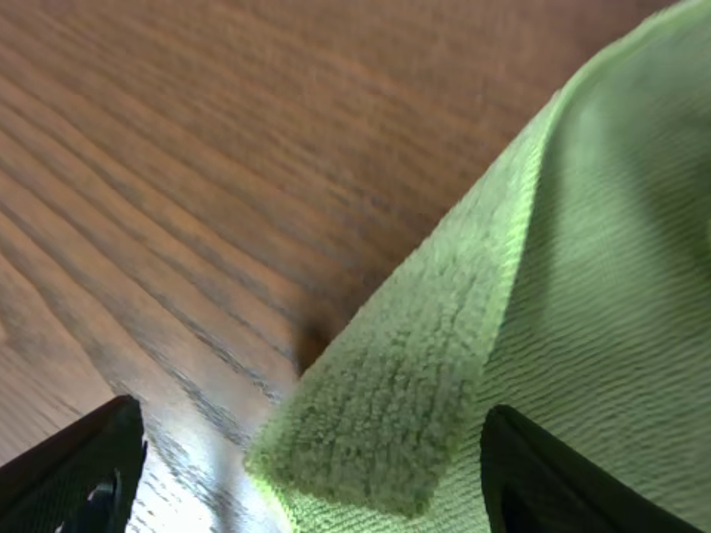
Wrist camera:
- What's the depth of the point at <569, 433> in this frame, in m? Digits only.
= 0.13
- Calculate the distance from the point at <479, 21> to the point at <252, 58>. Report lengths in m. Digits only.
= 0.07
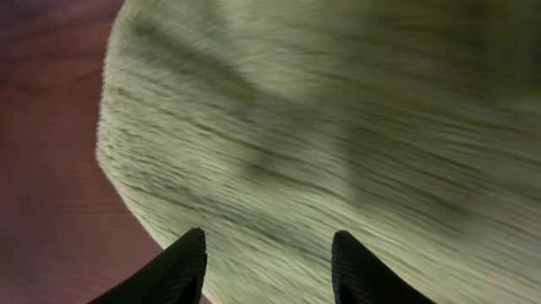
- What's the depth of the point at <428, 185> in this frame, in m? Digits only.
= 0.10
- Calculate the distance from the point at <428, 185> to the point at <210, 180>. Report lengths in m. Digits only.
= 0.10
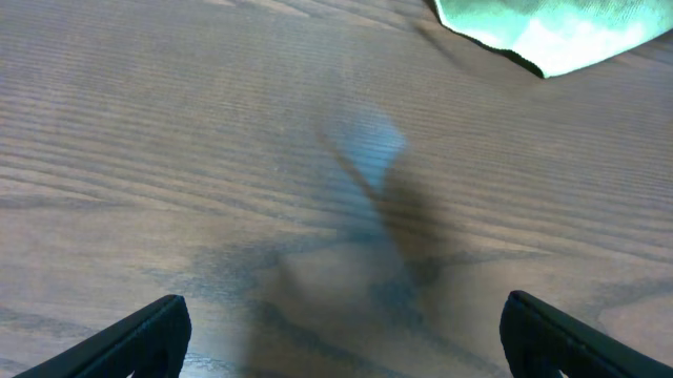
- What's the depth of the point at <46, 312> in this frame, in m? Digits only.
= 0.17
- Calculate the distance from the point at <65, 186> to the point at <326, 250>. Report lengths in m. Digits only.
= 0.16
